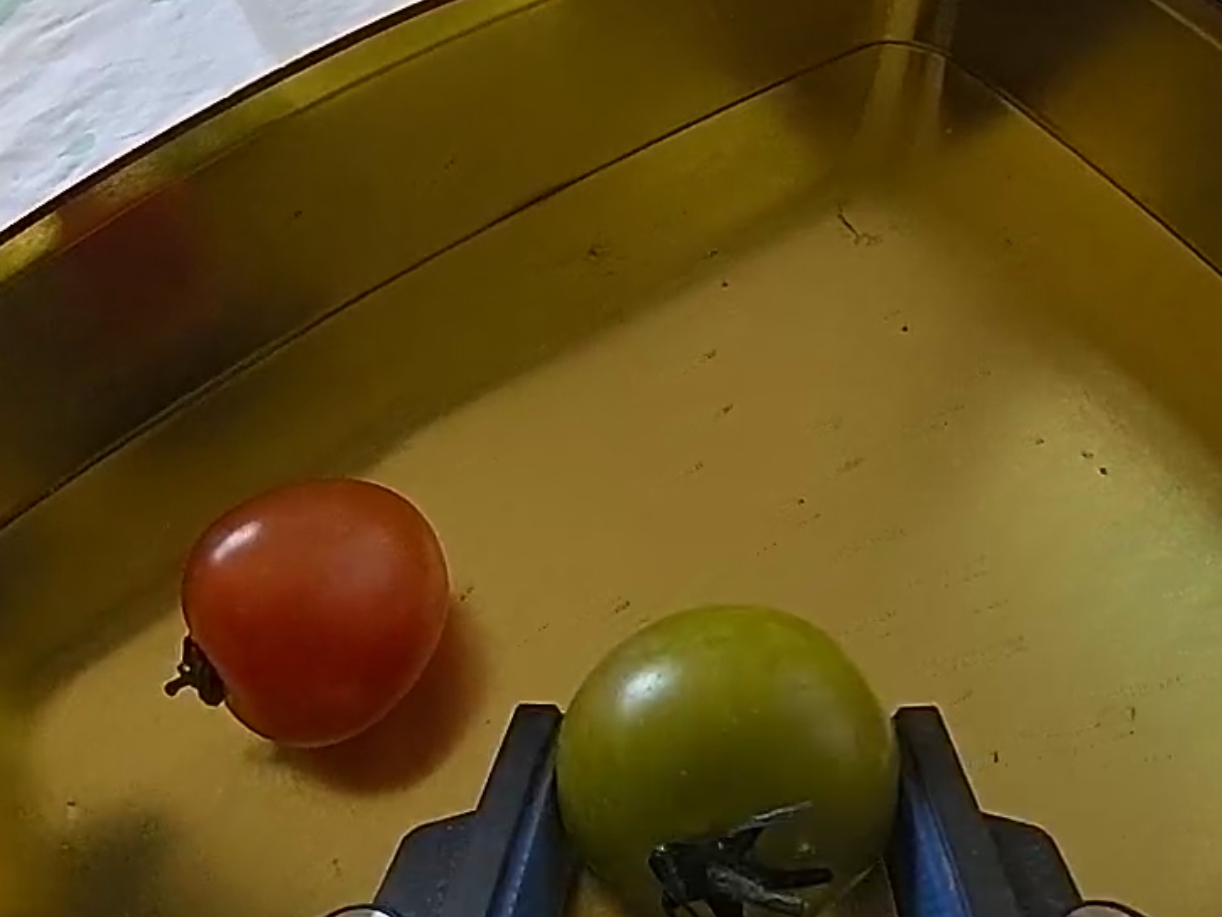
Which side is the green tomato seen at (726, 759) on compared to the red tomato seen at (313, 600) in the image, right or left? Right.
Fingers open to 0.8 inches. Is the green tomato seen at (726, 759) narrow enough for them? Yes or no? No.
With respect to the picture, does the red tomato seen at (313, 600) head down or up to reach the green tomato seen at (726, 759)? Down.
